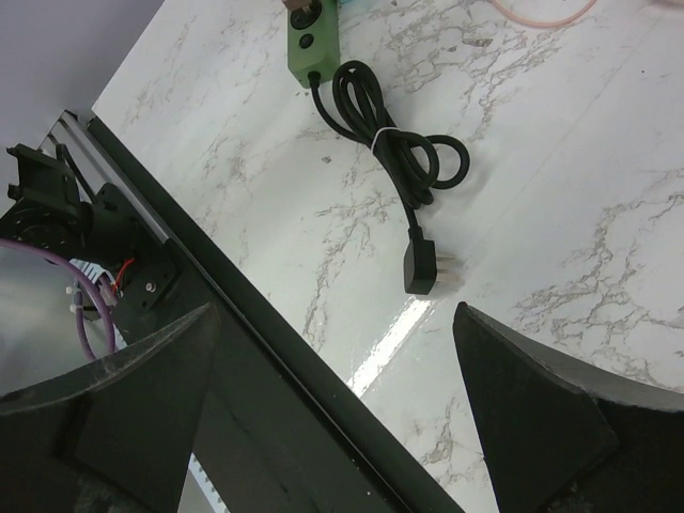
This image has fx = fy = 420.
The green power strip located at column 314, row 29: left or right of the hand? left
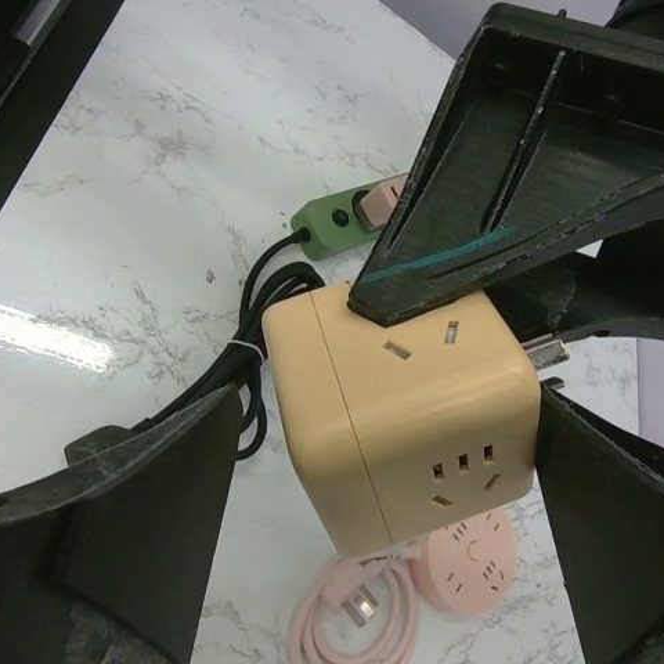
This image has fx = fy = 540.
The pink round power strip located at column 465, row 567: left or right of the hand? right
